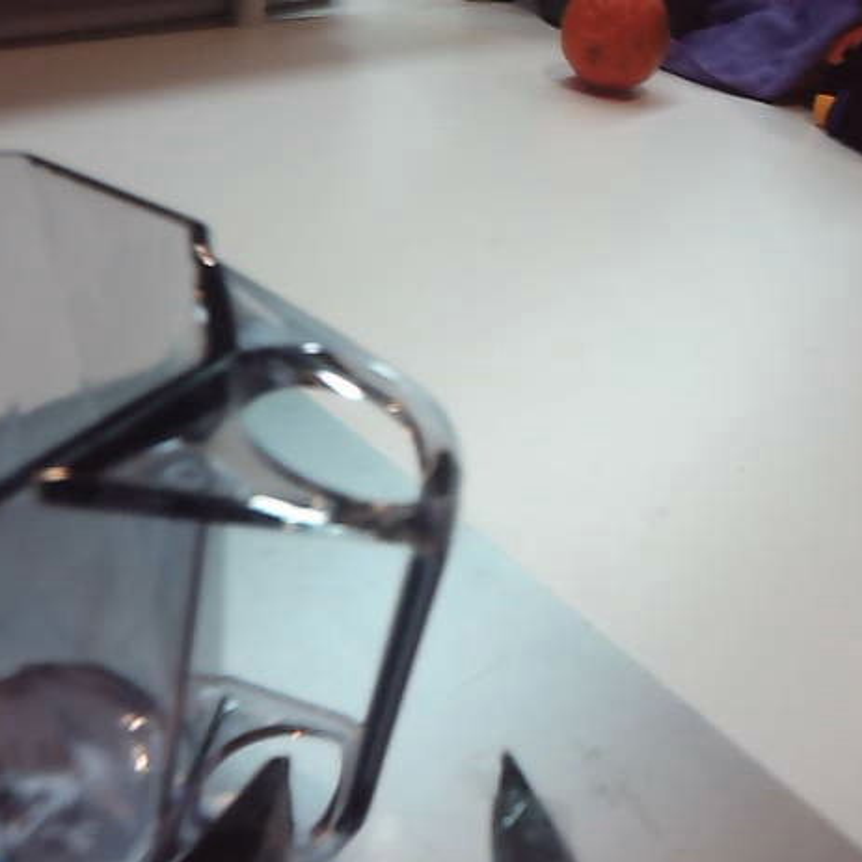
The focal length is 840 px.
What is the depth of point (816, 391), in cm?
34.1
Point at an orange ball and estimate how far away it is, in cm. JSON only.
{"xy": [613, 36], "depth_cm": 58.5}
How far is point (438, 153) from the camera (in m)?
0.48
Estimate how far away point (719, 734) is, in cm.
18.6
